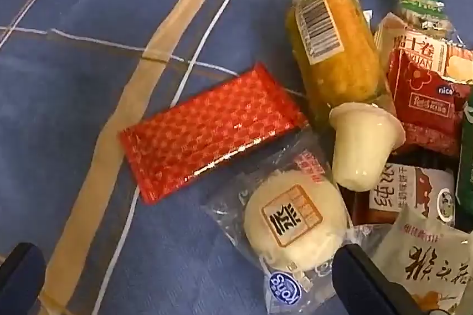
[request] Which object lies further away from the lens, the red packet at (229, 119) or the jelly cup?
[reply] the red packet
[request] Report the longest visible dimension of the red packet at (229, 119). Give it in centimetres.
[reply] 12.0 centimetres
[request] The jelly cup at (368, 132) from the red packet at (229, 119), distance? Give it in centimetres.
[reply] 9.5 centimetres
